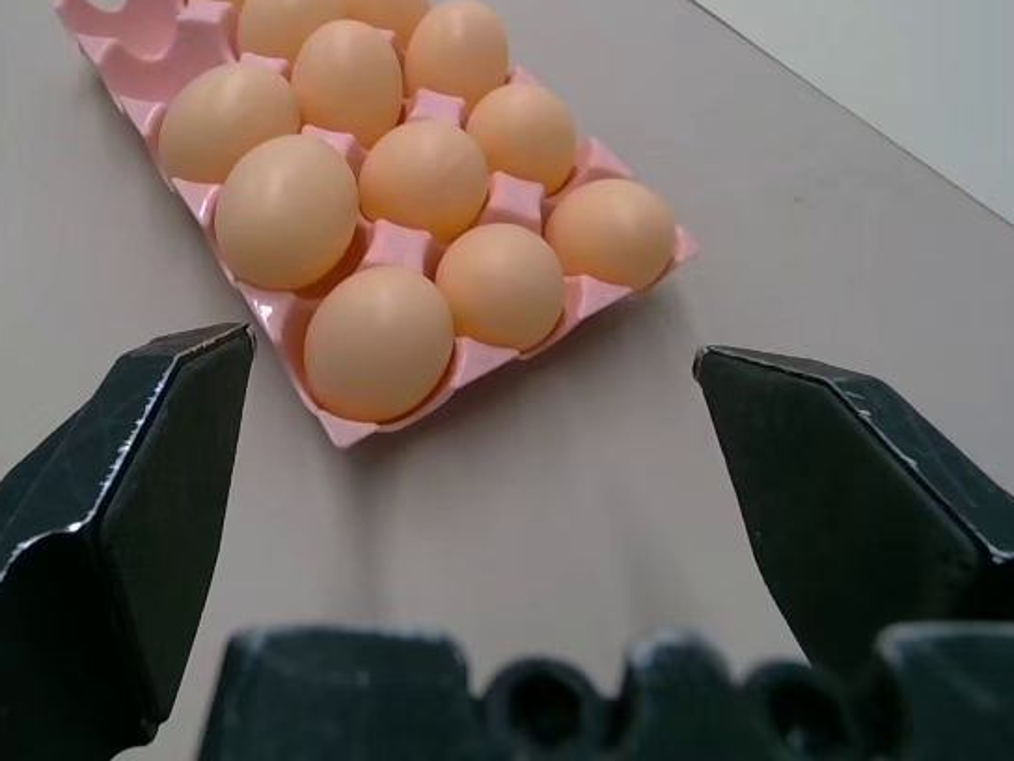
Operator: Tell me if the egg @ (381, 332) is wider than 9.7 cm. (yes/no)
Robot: no
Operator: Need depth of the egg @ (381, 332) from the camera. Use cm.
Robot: approximately 19.4 cm
